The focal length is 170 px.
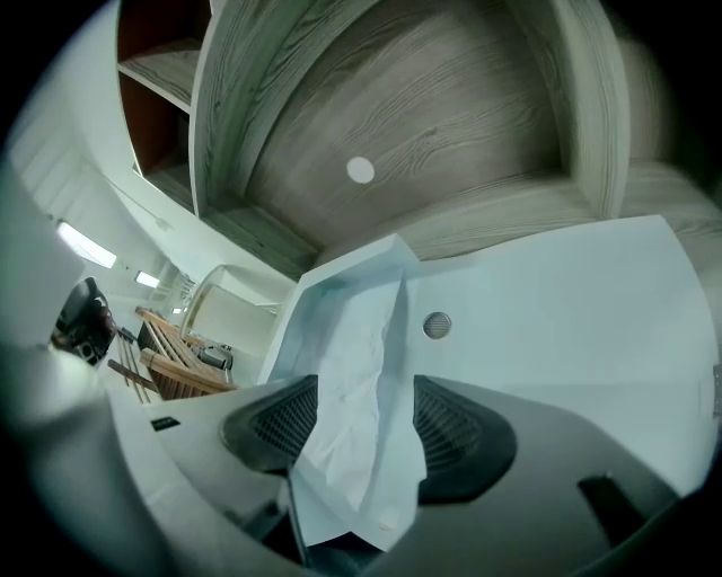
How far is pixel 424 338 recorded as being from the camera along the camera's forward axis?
0.535 feet

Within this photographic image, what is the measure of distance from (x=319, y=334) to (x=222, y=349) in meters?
3.779

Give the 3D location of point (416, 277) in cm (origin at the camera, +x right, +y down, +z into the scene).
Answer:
(6.8, -1.6, 20.8)

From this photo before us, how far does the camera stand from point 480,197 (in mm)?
202

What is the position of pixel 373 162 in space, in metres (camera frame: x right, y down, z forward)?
(0.018, -0.214, 0.245)

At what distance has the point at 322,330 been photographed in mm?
279

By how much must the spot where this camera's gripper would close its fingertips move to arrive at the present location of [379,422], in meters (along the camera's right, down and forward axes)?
(0.024, 0.079, 0.039)

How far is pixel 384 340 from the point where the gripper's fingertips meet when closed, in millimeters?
92

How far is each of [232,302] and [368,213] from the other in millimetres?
979

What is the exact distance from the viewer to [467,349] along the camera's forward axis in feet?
0.429

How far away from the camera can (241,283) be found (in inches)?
59.27

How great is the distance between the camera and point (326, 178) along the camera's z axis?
298mm

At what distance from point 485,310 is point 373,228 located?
300 millimetres

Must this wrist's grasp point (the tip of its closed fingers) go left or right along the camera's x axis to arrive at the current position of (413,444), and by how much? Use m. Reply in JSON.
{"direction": "right", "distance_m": 0.051}

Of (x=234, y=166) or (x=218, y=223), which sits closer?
(x=234, y=166)

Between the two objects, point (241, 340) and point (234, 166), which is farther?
point (241, 340)

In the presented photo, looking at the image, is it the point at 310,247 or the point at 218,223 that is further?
the point at 310,247

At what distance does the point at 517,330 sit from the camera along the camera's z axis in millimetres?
109

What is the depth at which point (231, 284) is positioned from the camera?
5.089 ft

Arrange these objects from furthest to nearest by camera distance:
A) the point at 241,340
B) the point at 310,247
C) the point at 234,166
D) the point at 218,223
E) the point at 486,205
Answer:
the point at 241,340 > the point at 310,247 > the point at 218,223 > the point at 234,166 > the point at 486,205

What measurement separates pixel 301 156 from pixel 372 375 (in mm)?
380

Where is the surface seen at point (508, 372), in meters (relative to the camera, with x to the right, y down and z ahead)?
(0.112, 0.063, 0.100)

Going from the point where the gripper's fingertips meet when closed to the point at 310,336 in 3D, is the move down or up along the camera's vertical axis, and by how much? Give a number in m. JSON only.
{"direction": "down", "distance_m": 0.026}

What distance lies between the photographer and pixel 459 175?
21.2 centimetres

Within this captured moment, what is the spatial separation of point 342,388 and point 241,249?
1.406 feet

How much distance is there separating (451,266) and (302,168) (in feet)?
1.075

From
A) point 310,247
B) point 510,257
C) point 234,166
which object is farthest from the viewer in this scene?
point 310,247
